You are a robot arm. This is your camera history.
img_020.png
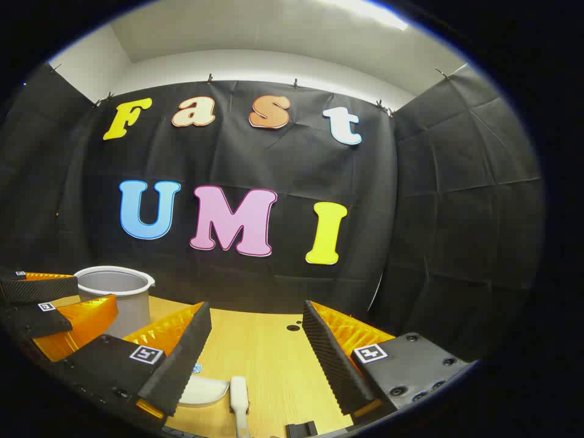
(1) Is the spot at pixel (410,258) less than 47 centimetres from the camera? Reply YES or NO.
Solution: NO
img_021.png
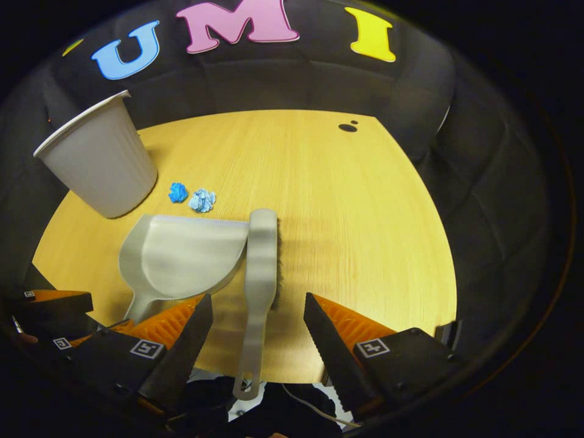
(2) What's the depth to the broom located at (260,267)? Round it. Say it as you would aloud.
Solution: twenty centimetres
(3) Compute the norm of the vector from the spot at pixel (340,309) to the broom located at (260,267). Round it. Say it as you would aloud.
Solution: eleven centimetres
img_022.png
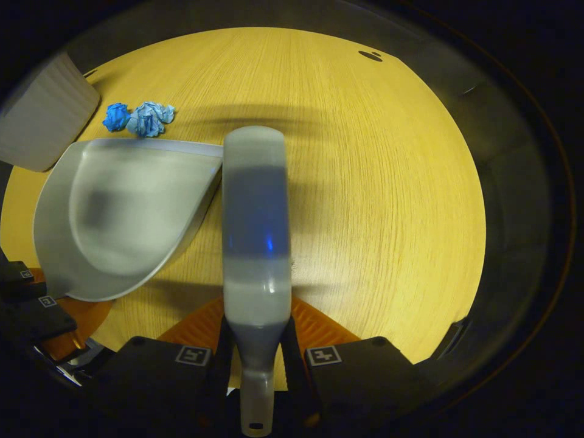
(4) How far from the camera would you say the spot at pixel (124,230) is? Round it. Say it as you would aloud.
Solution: twelve centimetres
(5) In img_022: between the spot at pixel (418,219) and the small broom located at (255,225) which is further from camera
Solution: the spot at pixel (418,219)
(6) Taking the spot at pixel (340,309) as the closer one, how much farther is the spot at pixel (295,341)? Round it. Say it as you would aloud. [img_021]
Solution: seven centimetres
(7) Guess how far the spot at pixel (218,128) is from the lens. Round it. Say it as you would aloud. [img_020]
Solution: seventy-six centimetres
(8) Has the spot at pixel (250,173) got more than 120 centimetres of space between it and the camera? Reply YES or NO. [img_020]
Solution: NO
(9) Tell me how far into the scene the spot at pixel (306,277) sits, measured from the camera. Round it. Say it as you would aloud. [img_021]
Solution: twenty-four centimetres
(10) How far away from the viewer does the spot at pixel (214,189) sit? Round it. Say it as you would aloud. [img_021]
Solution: thirty-three centimetres
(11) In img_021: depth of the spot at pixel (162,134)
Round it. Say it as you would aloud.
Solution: forty-seven centimetres
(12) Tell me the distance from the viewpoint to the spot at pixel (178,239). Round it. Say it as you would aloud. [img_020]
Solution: seventy-two centimetres
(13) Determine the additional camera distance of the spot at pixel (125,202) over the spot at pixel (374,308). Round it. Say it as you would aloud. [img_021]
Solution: four centimetres
